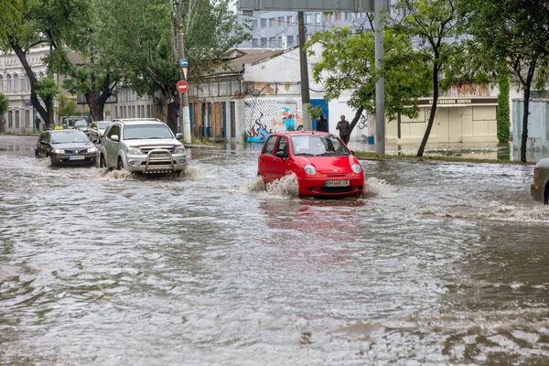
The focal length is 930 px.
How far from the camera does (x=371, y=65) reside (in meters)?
36.1

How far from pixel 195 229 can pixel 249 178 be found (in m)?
11.7

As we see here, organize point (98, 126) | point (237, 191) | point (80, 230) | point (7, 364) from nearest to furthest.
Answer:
point (7, 364) < point (80, 230) < point (237, 191) < point (98, 126)

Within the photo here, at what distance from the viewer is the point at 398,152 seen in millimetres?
42812

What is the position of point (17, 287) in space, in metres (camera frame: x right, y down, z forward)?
(-2.77, 1.13, 10.06)

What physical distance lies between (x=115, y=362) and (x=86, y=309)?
2.04 meters

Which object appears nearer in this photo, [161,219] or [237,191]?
[161,219]

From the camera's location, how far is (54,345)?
24.2 feet

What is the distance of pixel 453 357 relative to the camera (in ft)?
22.4

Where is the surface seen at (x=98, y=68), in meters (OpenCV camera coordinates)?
(-11.41, -7.44, 60.34)

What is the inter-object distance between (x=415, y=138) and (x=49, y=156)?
28.5 meters

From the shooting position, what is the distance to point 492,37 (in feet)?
88.0

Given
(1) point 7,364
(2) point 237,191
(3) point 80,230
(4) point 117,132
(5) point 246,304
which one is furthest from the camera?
(4) point 117,132

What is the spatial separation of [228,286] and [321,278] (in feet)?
3.54

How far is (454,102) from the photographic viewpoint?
57.0 metres

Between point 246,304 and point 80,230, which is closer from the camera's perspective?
point 246,304

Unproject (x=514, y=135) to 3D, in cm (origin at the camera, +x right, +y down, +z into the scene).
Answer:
(984, -193, 3819)

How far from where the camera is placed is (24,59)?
224ft

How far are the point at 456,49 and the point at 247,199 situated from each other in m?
15.4

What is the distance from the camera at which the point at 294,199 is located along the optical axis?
19656 mm

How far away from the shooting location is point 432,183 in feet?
79.5

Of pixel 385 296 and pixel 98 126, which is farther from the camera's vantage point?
pixel 98 126

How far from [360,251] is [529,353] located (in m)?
5.45
